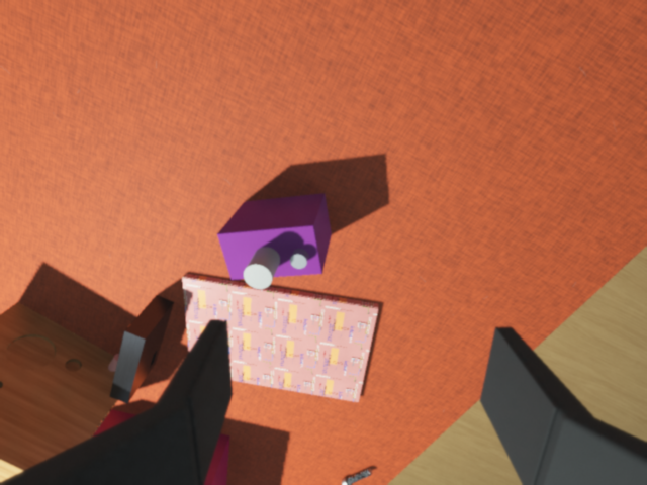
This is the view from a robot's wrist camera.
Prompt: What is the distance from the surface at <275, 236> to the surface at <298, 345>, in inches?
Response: 8

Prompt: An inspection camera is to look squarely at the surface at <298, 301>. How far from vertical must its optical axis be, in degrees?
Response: 2

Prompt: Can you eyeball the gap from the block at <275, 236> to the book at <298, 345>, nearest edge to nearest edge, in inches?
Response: 2

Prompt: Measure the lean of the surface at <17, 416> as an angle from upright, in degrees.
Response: 0

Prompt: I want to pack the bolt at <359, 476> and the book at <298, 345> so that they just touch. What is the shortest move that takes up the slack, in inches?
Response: 6

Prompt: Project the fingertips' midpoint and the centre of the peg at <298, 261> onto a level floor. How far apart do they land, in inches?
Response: 4

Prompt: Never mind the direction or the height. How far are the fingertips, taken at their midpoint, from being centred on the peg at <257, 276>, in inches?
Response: 5

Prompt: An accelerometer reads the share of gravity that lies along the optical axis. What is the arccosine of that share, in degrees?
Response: 29

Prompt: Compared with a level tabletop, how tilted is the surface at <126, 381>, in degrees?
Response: 1

